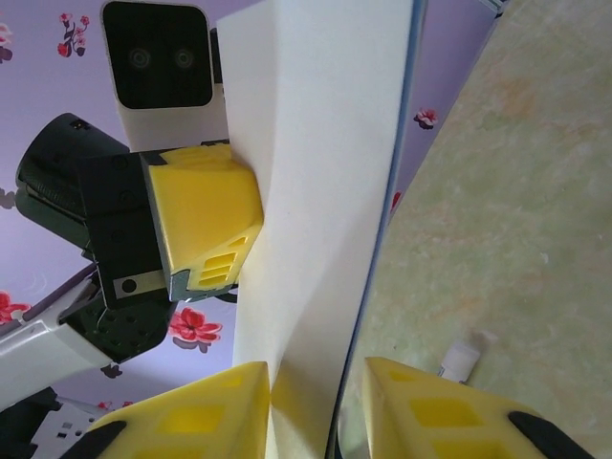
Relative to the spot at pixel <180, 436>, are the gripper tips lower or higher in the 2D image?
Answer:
higher
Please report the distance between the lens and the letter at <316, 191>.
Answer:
7.1 centimeters
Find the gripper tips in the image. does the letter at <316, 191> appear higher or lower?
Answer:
higher
